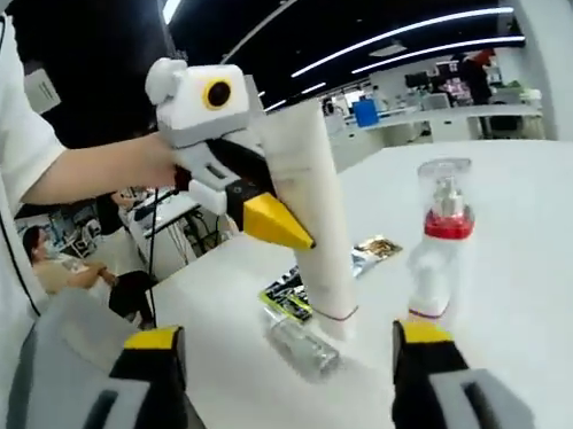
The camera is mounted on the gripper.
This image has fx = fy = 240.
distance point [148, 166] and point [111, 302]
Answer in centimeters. 134.1 cm
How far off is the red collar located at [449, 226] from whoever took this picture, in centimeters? 13.6 cm
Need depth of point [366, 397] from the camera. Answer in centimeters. 15.4 cm
